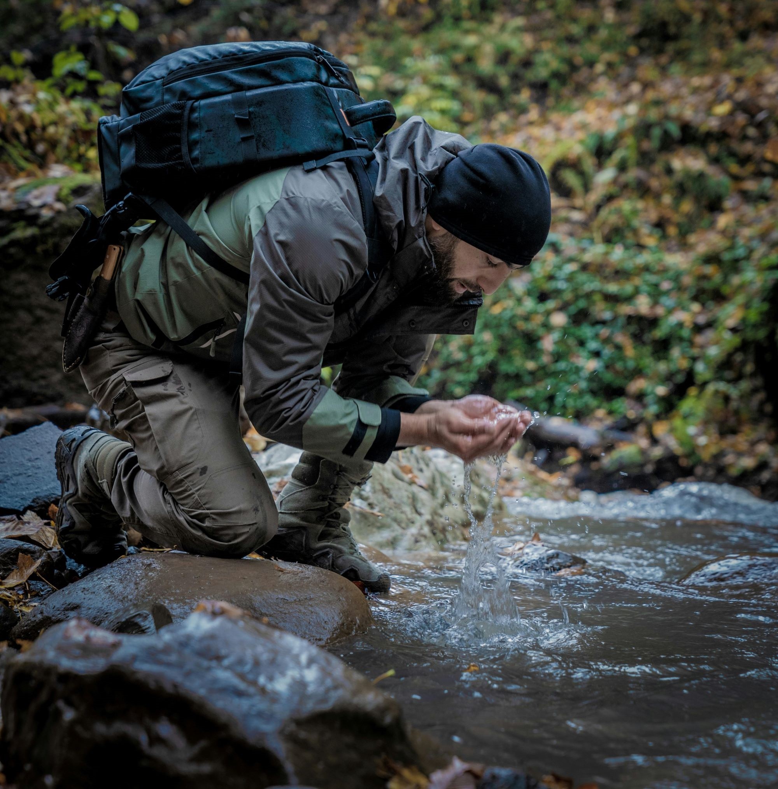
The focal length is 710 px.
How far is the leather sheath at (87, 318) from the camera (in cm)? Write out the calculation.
Edges: (107, 280), (64, 369)
Real size ≈ 40.2 cm
Size in the image = √((107 − 64)² + (369 − 280)²) = 99 px
Depth = focal length × real size ÷ size in the image = 710 × 40.2 ÷ 99 = 288.3 cm
